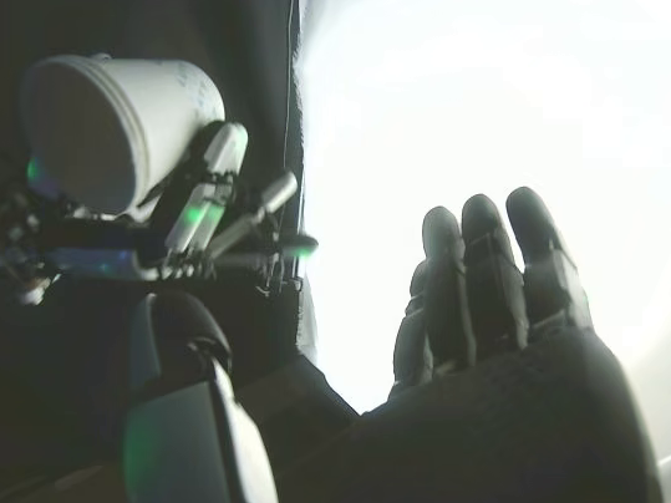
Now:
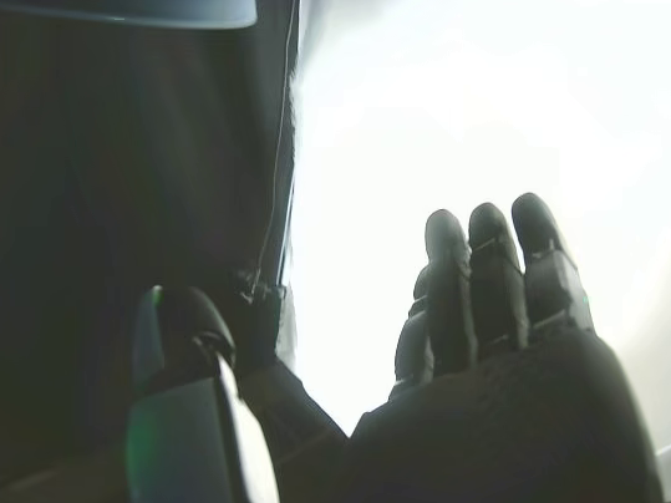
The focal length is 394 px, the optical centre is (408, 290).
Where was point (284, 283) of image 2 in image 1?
[300, 275]
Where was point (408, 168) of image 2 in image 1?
[421, 146]
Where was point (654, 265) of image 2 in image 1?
out of view
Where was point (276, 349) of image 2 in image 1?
[297, 342]
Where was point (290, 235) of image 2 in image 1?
[304, 227]
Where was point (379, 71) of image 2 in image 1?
[384, 43]
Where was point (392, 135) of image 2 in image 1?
[402, 111]
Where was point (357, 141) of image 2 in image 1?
[366, 121]
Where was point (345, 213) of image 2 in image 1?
[357, 199]
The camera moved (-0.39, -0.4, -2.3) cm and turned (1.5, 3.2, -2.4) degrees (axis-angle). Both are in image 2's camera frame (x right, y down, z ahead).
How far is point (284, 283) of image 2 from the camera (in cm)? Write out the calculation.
Match in image 1: (300, 275)
Lens distortion: small
With the camera's turn undone = (300, 275) rotated by (-1.5, -3.2, 2.4) degrees = (277, 280)
Shift in x = 277 − 284 = -7 px, too small to triangulate
Depth ≈ 64.7 cm
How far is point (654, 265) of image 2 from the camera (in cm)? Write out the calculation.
Match in image 1: out of view, so can't triangulate
Depth ≈ 28.8 cm
